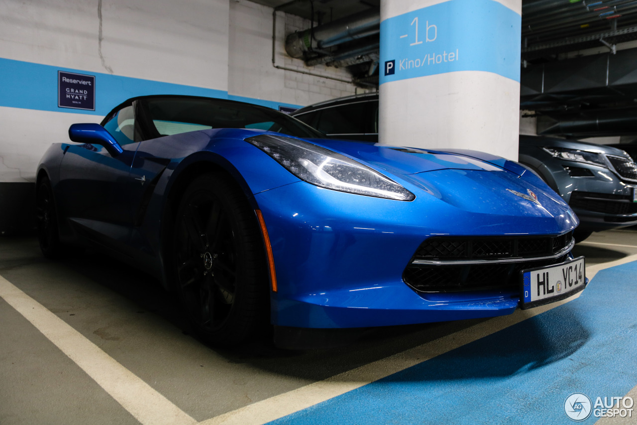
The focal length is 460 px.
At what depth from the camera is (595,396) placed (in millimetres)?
1299

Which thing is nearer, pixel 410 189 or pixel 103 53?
pixel 410 189

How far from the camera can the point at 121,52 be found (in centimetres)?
602

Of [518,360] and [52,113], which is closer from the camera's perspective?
[518,360]

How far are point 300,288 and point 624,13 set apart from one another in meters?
6.61

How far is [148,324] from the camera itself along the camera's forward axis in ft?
6.28

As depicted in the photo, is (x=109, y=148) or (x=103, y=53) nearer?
(x=109, y=148)

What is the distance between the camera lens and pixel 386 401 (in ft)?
4.17

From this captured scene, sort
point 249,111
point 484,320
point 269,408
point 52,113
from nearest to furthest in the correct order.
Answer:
1. point 269,408
2. point 484,320
3. point 249,111
4. point 52,113

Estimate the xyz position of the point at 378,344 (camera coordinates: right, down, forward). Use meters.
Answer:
(0.22, 0.49, 1.69)

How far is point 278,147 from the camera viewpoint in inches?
59.4

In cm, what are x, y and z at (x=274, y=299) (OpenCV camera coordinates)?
(-13, 25, 134)

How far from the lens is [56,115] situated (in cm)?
554

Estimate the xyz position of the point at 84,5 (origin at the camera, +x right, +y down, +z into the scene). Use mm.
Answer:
(-2886, -2552, 5652)

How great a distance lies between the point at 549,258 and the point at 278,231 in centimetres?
95

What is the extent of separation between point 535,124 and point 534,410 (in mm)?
16834

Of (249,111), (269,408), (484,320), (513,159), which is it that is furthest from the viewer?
(513,159)

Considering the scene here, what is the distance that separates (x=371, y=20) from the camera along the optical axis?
7.21m

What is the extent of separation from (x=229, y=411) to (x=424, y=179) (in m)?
0.94

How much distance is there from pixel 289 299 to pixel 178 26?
20.5ft

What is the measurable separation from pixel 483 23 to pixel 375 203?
104 inches

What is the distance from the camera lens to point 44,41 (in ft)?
17.6

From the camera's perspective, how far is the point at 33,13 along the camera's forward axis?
5262mm
